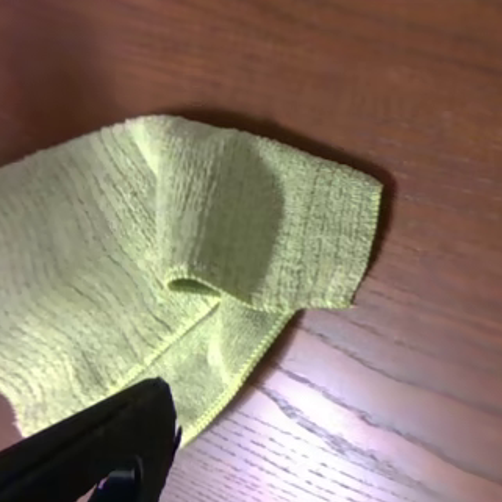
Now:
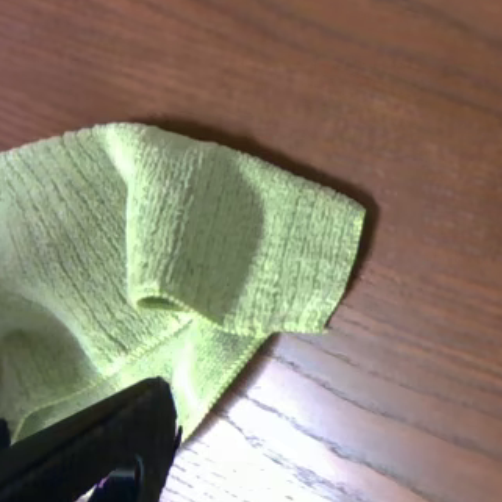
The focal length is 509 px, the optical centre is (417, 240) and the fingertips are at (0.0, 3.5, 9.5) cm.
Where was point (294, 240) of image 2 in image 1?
[314, 218]
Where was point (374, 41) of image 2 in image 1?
[387, 15]
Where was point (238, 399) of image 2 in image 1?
[272, 371]
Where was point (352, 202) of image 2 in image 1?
[369, 178]
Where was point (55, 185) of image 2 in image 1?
[96, 179]
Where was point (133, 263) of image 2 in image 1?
[163, 248]
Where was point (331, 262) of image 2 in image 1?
[351, 238]
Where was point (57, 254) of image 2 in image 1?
[101, 245]
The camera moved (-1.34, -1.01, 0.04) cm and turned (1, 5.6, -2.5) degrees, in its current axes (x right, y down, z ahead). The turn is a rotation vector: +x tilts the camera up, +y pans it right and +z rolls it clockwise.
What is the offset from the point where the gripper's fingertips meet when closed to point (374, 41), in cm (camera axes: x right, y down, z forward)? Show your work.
Same point in image 1: (387, 15)
Lens distortion: small
Corrected for the turn = (387, 15) rotated by (-1, -5.6, 2.5) degrees = (347, 21)
Disparity in x = 347 - 374 = -27 px
Pixels from centre = 347 - 417 = -70 px
Depth = (focal length * move right - pixels from centre * move ahead) / disparity = (509 * (-1.34) - (-70) * 0.04) / (-27) = (-682.06 - (-2.8)) / (-27) = -679.26 / (-27) = 25.2 cm
Right of the camera = (x - centre x) * depth / focal length = (374 - 417) * 25.2 / 509 = -2.1 cm
Down from the camera = (y - centre y) * depth / focal length = (41 - 240) * 25.2 / 509 = -9.9 cm
Offset = (right, down, depth) - fingertips = (-2.1, -9.9, 25.2) - (0.0, 3.5, 9.5) = (-2.1, -13.4, 15.7) cm
Between the fingers? no
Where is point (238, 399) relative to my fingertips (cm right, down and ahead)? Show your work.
Same point in image 1: (272, 371)
Lens distortion: small
Corrected for the turn = (272, 371) rotated by (-1, -5.6, 2.5) degrees = (210, 377)
Disparity in x = 210 - 238 = -28 px
Pixels from centre = 210 - 417 = -207 px
Depth = (focal length * move right - pixels from centre * move ahead) / disparity = (509 * (-1.34) - (-207) * 0.04) / (-28) = (-682.06 - (-8.28)) / (-28) = -673.78 / (-28) = 24.1 cm
Right of the camera = (x - centre x) * depth / focal length = (238 - 417) * 24.1 / 509 = -8.5 cm
Down from the camera = (y - centre y) * depth / focal length = (399 - 240) * 24.1 / 509 = 7.5 cm
Offset = (right, down, depth) - fingertips = (-8.5, 7.5, 24.1) - (0.0, 3.5, 9.5) = (-8.5, 4.0, 14.6) cm
Between the fingers? no
